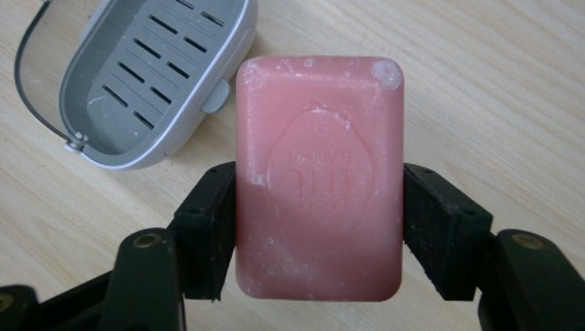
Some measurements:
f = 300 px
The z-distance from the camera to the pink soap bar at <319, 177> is 3.4 inches.
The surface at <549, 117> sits 7.2 inches from the camera.
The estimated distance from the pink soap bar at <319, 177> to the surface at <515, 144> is 6.4 inches.
